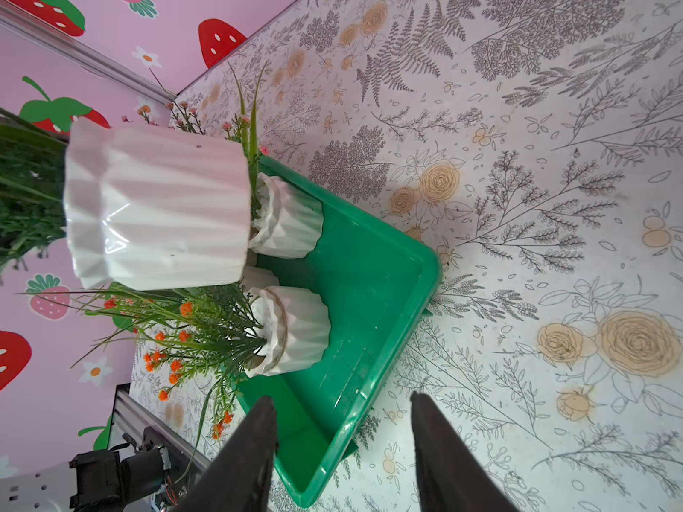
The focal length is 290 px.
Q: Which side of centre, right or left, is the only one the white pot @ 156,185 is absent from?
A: right
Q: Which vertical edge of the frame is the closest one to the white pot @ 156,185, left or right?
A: left
